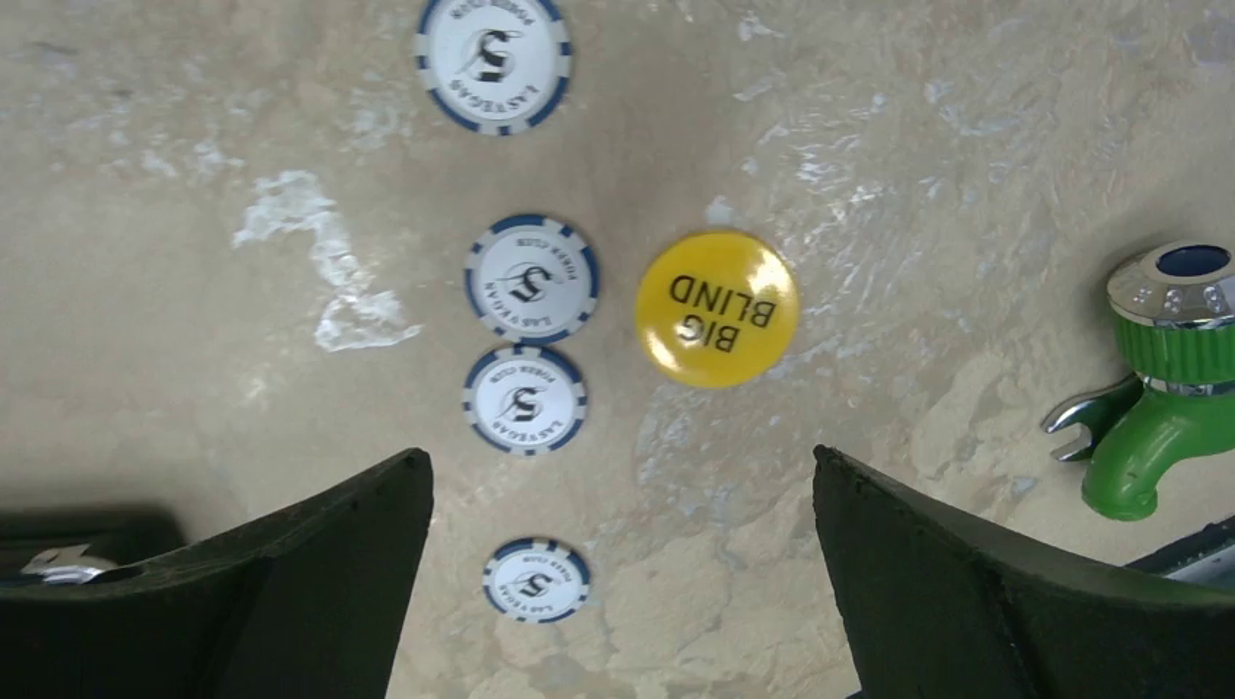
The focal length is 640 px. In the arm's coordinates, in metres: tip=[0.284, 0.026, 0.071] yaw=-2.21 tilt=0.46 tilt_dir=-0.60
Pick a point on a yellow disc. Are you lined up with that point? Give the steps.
Yellow disc: pixel (718, 290)
Going straight down, the gripper lands at: (626, 373)
Gap right in the image ≈ 0.028 m
Gap up in the image ≈ 0.029 m
Image right, in the arm's axes = (cos(yaw), sin(yaw)) = (cos(-2.21), sin(-2.21)) = (-0.597, -0.803)
Image up, in the arm's axes = (-sin(yaw), cos(yaw)) = (0.803, -0.597)
Move = gap right × image right + gap up × image up = 0.028 × (-0.597, -0.803) + 0.029 × (0.803, -0.597) = (0.007, -0.040) m
Target = tip + move = (0.284, 0.026) + (0.007, -0.040) = (0.291, -0.014) m
Distance to move = √(0.007² + (-0.040)²) = 0.041 m
Lined up (within 0.02 m)? 0.041 ≥ 0.02, so no
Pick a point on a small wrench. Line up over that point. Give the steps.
Small wrench: pixel (1091, 411)
Going straight down, the gripper lands at: (626, 373)
Gap right in the image ≈ 0.157 m
Gap up in the image ≈ -0.014 m
Image right, in the arm's axes = (cos(yaw), sin(yaw)) = (cos(-2.21), sin(-2.21)) = (-0.597, -0.803)
Image up, in the arm's axes = (-sin(yaw), cos(yaw)) = (0.803, -0.597)
Move = gap right × image right + gap up × image up = 0.157 × (-0.597, -0.803) + (-0.014) × (0.803, -0.597) = (-0.105, -0.118) m
Target = tip + move = (0.284, 0.026) + (-0.105, -0.118) = (0.179, -0.092) m
Distance to move = √((-0.105)² + (-0.118)²) = 0.158 m
Lined up already (within 0.02 m)? 0.158 ≥ 0.02, so no
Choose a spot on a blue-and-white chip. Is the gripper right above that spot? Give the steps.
Blue-and-white chip: pixel (491, 42)
Going straight down, the gripper lands at: (626, 373)
Gap right in the image ≈ -0.035 m
Gap up in the image ≈ 0.095 m
Image right, in the arm's axes = (cos(yaw), sin(yaw)) = (cos(-2.21), sin(-2.21)) = (-0.597, -0.803)
Image up, in the arm's axes = (-sin(yaw), cos(yaw)) = (0.803, -0.597)
Move = gap right × image right + gap up × image up = -0.035 × (-0.597, -0.803) + 0.095 × (0.803, -0.597) = (0.097, -0.029) m
Target = tip + move = (0.284, 0.026) + (0.097, -0.029) = (0.381, -0.003) m
Distance to move = √(0.097² + (-0.029)²) = 0.101 m
Lined up (within 0.02 m)? 0.101 ≥ 0.02, so no
